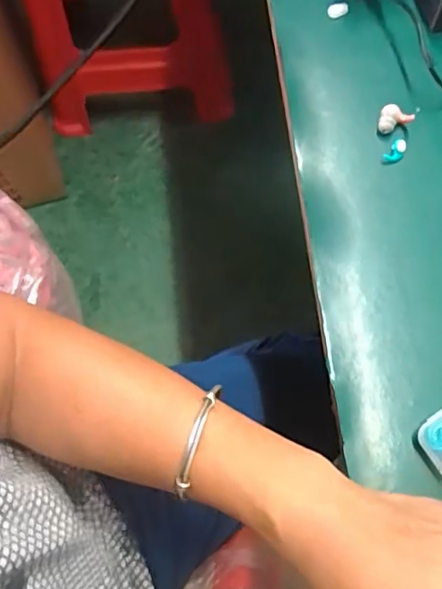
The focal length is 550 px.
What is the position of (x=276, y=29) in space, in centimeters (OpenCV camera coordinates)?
(4.6, -19.8, 42.2)

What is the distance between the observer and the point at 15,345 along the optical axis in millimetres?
304

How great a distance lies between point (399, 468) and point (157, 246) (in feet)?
2.994

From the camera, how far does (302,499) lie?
267 mm

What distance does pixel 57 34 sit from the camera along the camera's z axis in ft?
3.819

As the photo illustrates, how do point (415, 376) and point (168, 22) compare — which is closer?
point (415, 376)

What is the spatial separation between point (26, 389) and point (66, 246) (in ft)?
3.187

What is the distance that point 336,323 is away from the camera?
1.104ft

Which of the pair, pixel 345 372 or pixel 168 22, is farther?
pixel 168 22

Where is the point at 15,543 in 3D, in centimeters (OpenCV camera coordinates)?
(-10.0, 12.7, 28.8)

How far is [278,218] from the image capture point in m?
1.196

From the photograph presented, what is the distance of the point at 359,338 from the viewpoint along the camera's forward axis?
33.3cm

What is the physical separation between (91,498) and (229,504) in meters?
0.154

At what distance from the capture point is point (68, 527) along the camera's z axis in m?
0.327

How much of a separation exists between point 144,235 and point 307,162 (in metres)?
0.816

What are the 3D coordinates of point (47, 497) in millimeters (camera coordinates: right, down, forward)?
(-94, 116, 322)

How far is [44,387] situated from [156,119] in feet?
3.369

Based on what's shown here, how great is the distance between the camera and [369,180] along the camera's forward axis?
374mm

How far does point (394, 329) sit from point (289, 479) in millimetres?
121

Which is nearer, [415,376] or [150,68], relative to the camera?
[415,376]

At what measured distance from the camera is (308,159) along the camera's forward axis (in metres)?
0.374
